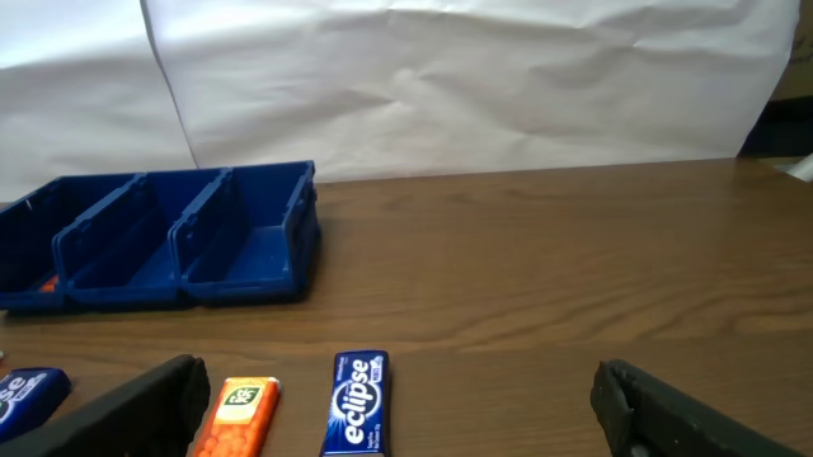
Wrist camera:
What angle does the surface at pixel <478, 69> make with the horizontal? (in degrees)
88
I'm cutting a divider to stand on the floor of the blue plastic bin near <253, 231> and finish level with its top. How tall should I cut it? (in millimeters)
75
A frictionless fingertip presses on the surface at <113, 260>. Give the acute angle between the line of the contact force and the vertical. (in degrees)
87
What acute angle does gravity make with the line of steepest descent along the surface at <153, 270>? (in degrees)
89
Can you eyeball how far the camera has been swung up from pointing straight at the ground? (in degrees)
60
